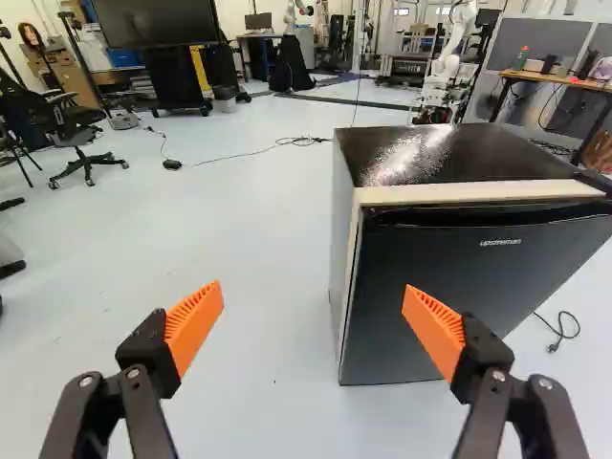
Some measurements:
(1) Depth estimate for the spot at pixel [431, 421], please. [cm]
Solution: 76.1 cm
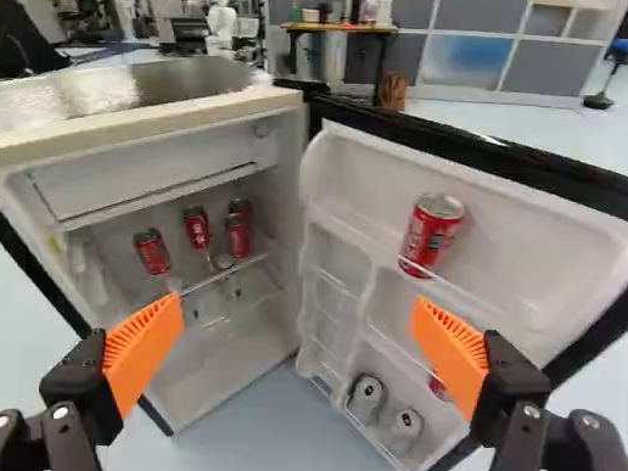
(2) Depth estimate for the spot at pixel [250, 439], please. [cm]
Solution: 73.5 cm
